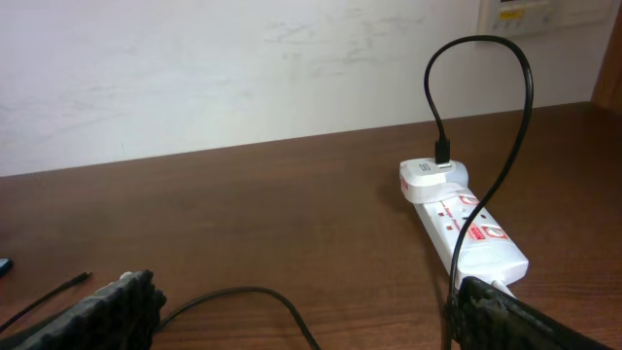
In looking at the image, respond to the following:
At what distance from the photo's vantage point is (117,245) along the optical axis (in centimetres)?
40.0

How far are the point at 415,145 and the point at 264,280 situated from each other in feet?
1.150

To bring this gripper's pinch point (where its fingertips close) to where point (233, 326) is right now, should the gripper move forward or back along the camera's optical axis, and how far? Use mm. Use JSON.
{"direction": "forward", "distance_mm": 184}

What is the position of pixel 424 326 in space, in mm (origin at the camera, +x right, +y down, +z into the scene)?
(95, 125, 257)

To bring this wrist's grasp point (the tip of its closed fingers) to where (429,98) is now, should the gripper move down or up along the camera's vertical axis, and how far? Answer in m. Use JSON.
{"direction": "up", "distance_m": 0.113}

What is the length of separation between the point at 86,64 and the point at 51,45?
5.5cm

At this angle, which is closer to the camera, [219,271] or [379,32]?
[219,271]

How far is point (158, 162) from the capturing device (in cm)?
60.4

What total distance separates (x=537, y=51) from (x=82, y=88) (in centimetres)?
81.7

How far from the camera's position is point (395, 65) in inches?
21.99

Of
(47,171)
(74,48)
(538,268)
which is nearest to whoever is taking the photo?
(538,268)

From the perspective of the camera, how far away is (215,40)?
529 mm

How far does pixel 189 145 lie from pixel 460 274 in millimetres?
526

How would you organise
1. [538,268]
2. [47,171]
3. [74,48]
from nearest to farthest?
[538,268] < [74,48] < [47,171]

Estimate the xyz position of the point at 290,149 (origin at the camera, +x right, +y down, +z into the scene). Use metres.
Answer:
(-0.033, -0.045, 0.583)

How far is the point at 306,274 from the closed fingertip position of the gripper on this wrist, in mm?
235

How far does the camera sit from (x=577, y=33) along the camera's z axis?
0.541 metres

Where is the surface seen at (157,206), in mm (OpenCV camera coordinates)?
(-223, 49, 467)

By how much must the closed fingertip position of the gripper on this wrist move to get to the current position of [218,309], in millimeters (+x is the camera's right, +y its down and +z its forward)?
(-85, 93, 201)

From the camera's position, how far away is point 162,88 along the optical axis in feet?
1.858

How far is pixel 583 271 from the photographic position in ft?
0.923

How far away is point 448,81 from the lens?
22.67 inches

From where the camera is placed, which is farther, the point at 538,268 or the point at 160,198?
the point at 160,198

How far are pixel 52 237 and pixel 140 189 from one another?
0.133m

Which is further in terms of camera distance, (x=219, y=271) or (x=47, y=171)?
(x=47, y=171)

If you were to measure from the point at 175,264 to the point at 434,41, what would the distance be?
20.81 inches

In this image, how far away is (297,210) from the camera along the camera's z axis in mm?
417
